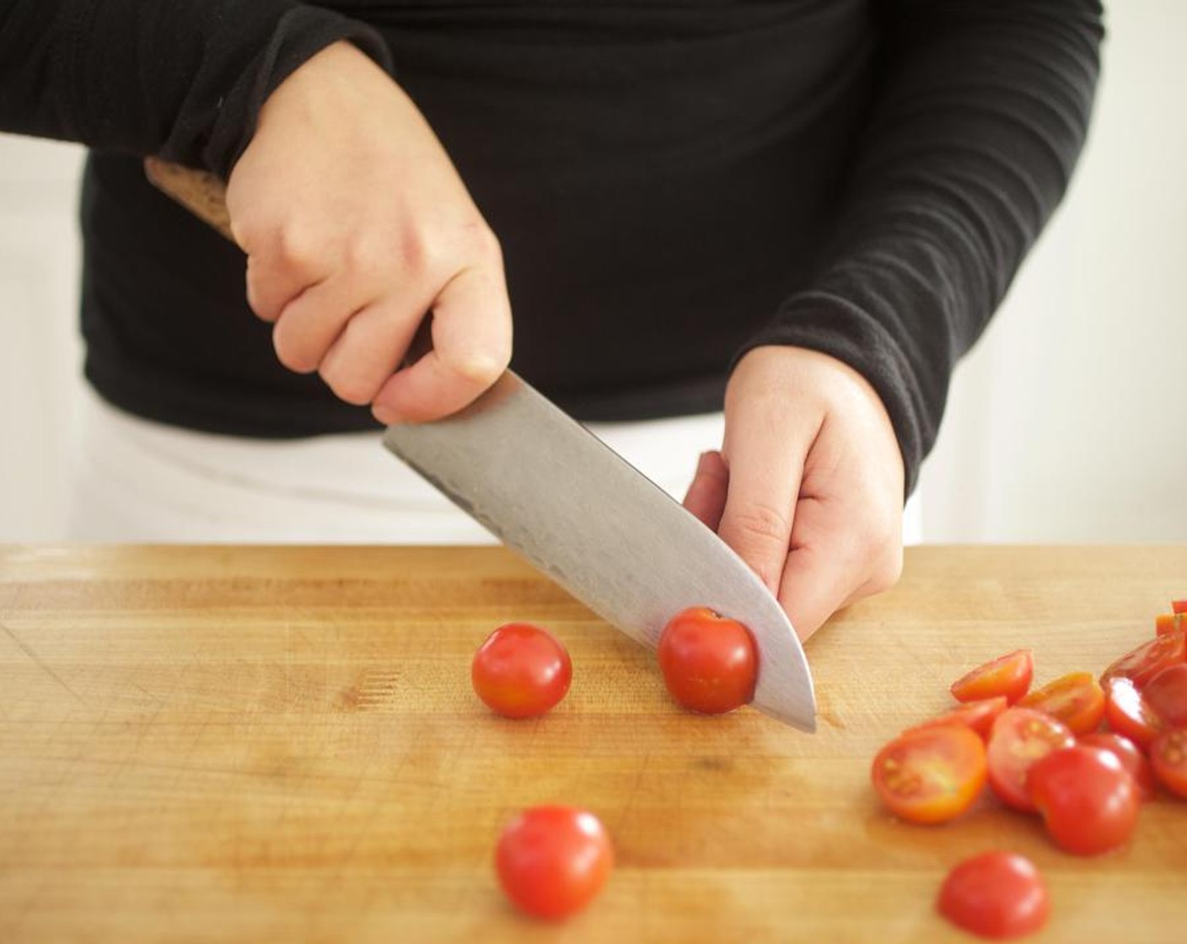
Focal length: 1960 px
Input: How far should the jaws open to grab the cherry tomato at (553, 860)? Tell me briefly.
Output: Around 1.1 in, I'd say.
Input: Would the cut tomato slice at (931, 773) go between two walls 0.4 in apart? Answer yes or no.
Output: No
Input: teleop here, will the knife at (577, 510) fit between the pads at 2 in open? Answer yes or no.
Output: Yes
Input: Camera-to-knife at (577, 510) range? Answer in a sentence.
Output: I'd estimate 23.1 in.
Input: What is the true 3D distance from the knife at (577, 510) to the cherry tomato at (553, 860)? Tell me briefly.
Output: Roughly 5.7 in in a straight line.
